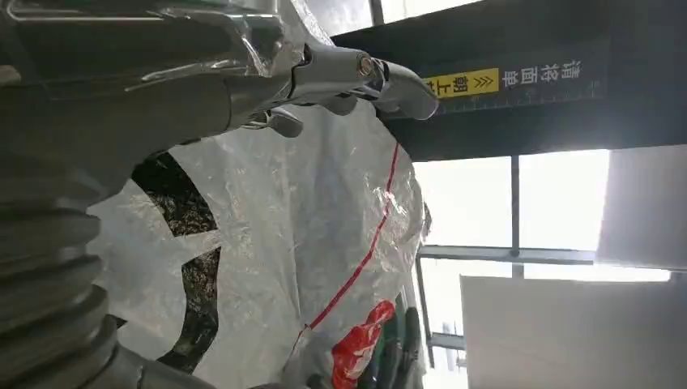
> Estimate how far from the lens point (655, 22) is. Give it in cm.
22.1 cm
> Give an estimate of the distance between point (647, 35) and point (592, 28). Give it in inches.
1.3 in
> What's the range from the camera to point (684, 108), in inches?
9.2 in
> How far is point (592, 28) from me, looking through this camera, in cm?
23.1 cm
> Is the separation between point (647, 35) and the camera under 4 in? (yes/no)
no
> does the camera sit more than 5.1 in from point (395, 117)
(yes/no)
yes
